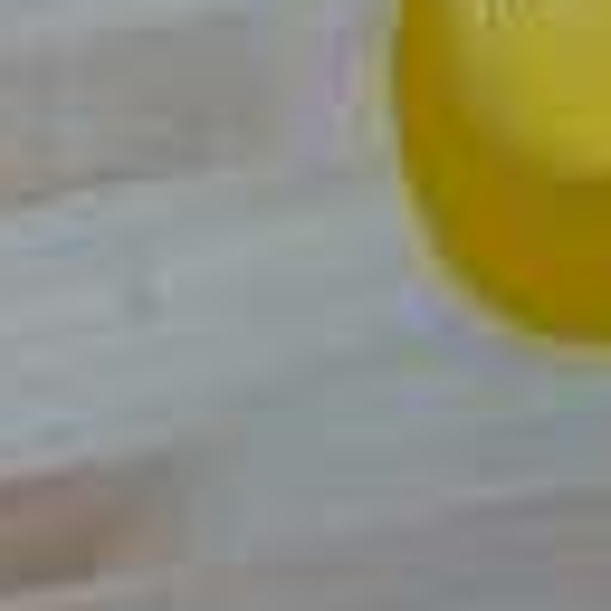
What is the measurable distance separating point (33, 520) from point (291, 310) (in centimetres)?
10.6

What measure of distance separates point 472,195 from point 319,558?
0.126m

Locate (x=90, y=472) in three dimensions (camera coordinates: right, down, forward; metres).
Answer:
(-0.069, 0.041, 0.394)

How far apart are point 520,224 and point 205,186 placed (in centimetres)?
9.4

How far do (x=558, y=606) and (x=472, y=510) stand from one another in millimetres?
43

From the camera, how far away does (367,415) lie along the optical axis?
37.9cm

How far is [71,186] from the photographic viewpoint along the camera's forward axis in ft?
1.165

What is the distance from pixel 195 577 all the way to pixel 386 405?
84mm

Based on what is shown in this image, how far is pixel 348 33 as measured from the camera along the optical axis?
0.330 metres

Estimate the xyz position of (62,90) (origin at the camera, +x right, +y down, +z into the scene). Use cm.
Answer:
(-6.9, -4.6, 34.4)

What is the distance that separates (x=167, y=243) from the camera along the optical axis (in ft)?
1.182

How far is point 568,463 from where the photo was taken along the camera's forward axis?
380 millimetres

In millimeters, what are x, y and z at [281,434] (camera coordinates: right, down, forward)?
(-8, 31, 383)

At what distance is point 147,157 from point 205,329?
0.046 metres

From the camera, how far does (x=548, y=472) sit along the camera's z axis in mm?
382

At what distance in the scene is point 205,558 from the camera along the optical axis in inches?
15.93

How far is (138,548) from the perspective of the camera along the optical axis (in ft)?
1.329

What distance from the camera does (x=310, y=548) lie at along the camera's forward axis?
401 millimetres
